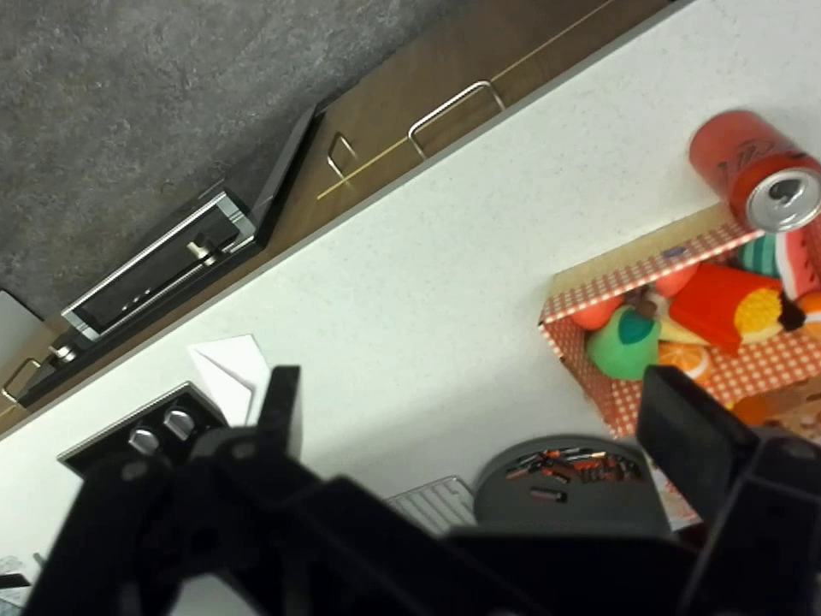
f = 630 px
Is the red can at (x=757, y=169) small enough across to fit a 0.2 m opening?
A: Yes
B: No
A
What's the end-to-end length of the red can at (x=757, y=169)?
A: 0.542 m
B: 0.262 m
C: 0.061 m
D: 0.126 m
D
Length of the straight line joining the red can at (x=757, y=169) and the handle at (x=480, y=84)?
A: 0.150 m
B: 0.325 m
B
